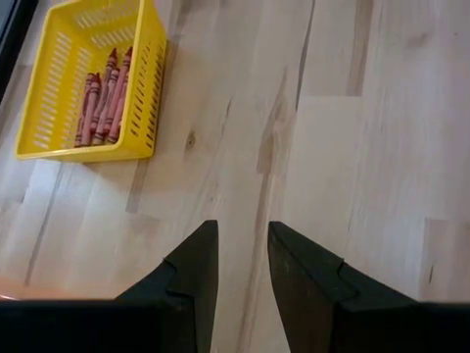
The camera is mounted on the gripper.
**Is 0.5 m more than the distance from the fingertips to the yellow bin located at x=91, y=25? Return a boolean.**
true

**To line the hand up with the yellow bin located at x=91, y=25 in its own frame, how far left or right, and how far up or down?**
left 0.131 m, then up 0.091 m

